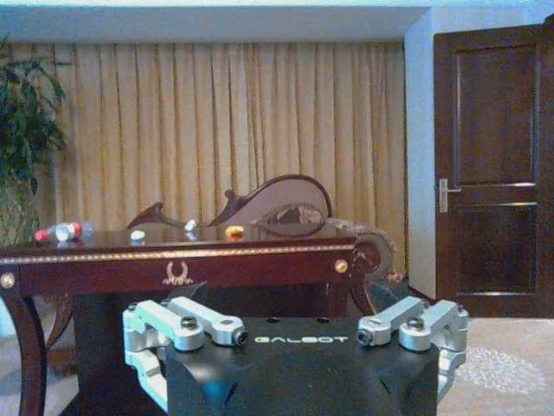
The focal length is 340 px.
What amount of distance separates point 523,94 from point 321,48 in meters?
1.728

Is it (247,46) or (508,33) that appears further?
(247,46)

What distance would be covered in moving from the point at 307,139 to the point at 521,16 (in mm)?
1841

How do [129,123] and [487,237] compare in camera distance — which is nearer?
[487,237]

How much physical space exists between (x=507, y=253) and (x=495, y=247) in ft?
0.298

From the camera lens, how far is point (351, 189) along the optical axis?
331.0 centimetres

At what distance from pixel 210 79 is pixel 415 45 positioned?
178.1 cm

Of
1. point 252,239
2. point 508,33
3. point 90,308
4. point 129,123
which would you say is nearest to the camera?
point 252,239

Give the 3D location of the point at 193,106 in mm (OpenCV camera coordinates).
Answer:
(-741, -967, 3146)

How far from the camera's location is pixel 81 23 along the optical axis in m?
2.580

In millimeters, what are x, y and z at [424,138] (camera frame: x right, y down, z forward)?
(1163, -553, 2597)

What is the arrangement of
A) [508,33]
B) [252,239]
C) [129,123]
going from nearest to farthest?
[252,239] < [508,33] < [129,123]

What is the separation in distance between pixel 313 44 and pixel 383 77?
741 millimetres

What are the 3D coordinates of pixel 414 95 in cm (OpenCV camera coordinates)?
(114.7, -93.2, 274.7)

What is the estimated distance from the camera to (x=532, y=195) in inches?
91.06

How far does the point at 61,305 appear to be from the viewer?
1773mm

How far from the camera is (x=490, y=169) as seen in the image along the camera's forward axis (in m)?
2.343

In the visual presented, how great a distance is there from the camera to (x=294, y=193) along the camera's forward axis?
2.679 m

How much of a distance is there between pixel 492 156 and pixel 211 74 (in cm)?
241.4

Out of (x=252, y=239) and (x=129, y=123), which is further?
(x=129, y=123)

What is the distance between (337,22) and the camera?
2.703 metres

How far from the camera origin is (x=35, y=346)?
1.147m

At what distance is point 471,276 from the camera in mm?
2415
